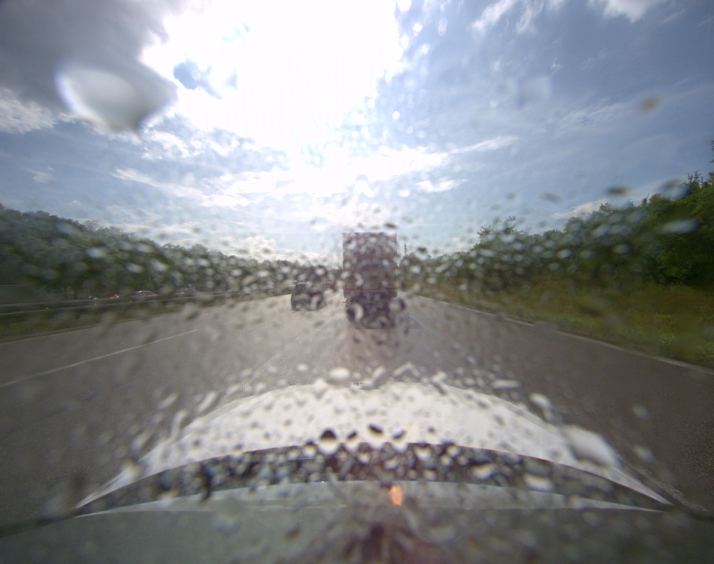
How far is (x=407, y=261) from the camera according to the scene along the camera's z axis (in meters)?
12.6

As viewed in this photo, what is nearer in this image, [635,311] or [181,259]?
[635,311]

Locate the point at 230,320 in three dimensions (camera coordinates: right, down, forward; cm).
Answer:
(-528, 161, 1075)

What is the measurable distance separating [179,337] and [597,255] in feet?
67.7

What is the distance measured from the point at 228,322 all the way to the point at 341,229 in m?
6.13

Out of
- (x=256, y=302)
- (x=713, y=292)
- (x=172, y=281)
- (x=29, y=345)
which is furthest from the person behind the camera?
(x=172, y=281)

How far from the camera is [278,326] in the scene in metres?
9.10

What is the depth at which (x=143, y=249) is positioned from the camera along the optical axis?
48.7 m

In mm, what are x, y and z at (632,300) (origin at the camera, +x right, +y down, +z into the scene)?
(12456, 930, 12311)

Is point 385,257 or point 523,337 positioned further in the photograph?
point 385,257

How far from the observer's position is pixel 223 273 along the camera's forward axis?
7129cm

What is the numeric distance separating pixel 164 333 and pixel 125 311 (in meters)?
5.96

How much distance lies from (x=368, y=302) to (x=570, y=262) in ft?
47.1

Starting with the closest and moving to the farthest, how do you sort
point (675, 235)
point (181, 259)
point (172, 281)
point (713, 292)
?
point (713, 292) < point (675, 235) < point (172, 281) < point (181, 259)

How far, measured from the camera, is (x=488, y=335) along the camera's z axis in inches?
288

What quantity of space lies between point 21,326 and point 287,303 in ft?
30.8

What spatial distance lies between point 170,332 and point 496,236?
32994 millimetres

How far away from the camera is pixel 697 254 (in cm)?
1057

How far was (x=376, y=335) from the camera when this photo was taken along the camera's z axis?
7589mm

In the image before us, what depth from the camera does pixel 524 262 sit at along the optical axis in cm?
2425

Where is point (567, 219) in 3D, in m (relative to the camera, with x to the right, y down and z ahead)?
(14.96, -4.40, 19.43)

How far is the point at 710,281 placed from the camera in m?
10.6

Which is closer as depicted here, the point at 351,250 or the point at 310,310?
the point at 351,250
